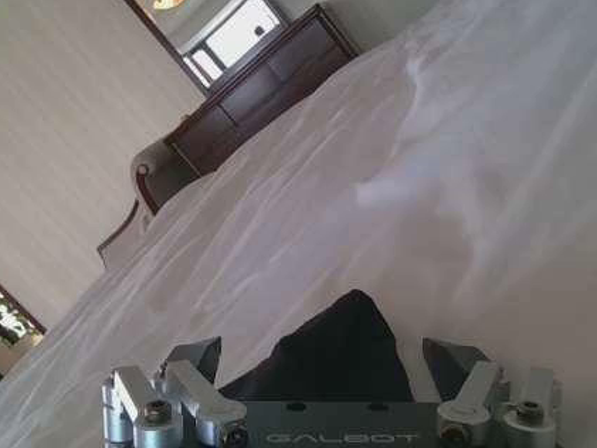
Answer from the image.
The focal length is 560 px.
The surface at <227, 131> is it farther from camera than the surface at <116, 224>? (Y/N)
N
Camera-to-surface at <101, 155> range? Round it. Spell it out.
Three hundred seventy-eight centimetres
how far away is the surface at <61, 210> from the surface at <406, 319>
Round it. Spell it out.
Four hundred thirteen centimetres
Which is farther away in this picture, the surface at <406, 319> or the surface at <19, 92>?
The surface at <19, 92>
